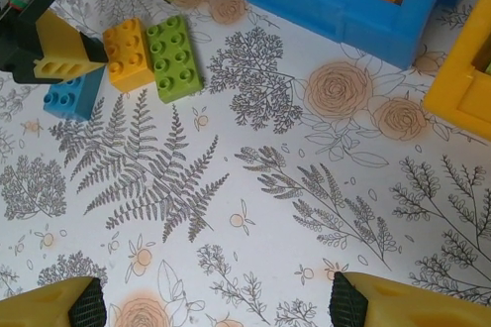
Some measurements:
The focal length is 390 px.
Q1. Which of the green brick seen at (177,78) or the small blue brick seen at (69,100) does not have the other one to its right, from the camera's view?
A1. The green brick

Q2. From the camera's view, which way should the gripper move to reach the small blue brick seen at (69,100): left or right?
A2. Left

